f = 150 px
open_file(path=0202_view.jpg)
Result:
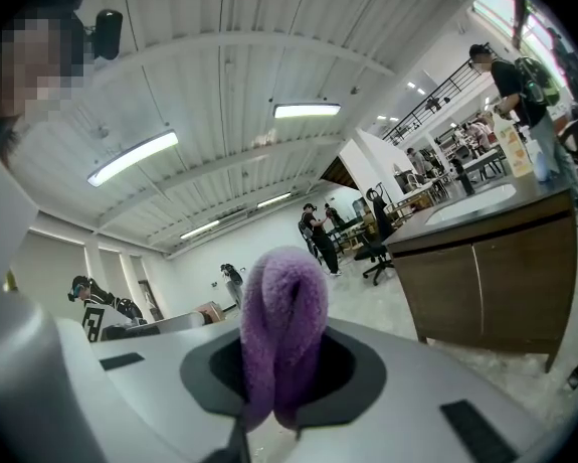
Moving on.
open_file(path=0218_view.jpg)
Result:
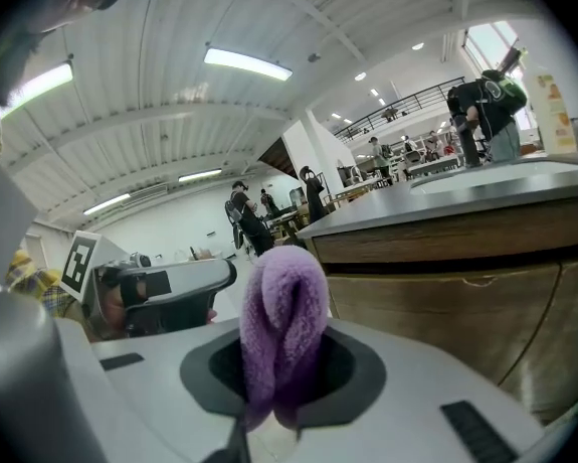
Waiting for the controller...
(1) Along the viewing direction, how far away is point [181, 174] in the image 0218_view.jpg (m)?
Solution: Approximately 3.37 meters.
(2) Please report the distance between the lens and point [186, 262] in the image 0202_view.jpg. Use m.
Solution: Approximately 4.51 meters.
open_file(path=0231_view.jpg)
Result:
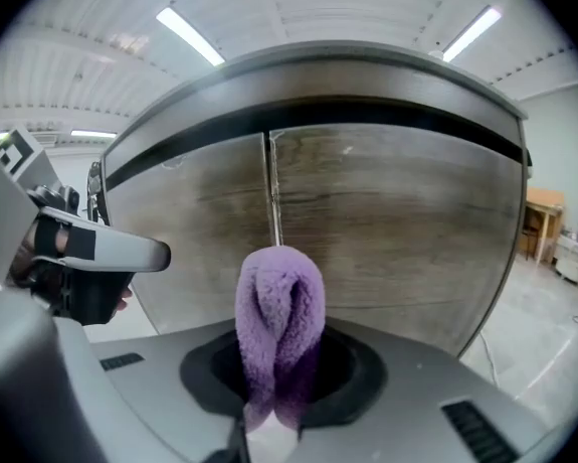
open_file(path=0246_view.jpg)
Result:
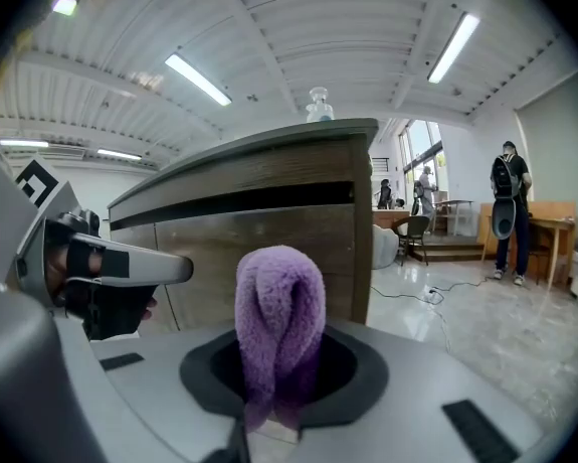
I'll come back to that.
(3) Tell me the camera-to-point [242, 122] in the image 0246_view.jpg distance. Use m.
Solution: Approximately 2.95 meters.
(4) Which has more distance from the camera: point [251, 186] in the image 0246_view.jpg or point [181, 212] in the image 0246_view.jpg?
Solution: Point [181, 212] in the image 0246_view.jpg.
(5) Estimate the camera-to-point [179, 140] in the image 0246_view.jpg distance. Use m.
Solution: Approximately 3.12 meters.
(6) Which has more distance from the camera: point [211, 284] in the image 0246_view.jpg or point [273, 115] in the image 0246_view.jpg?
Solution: Point [273, 115] in the image 0246_view.jpg.
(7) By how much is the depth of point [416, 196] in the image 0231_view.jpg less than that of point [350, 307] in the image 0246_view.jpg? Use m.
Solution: 0.04 meters.
